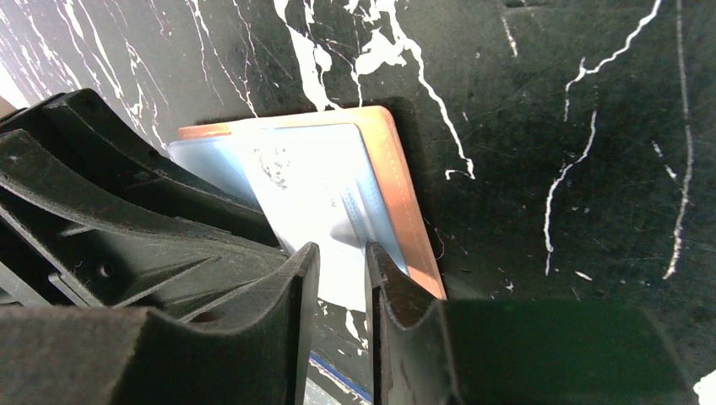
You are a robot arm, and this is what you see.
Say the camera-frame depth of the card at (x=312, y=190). It's roughly 150 millimetres from the lens.
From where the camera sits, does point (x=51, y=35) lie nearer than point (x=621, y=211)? Nope
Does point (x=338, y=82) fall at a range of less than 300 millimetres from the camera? Yep
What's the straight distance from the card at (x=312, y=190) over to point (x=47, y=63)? About 354 millimetres apart.
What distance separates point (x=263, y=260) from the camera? I'd say 169 millimetres.
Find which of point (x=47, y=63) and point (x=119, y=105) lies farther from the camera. Point (x=47, y=63), by depth.
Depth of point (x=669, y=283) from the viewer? Depth: 93 millimetres.
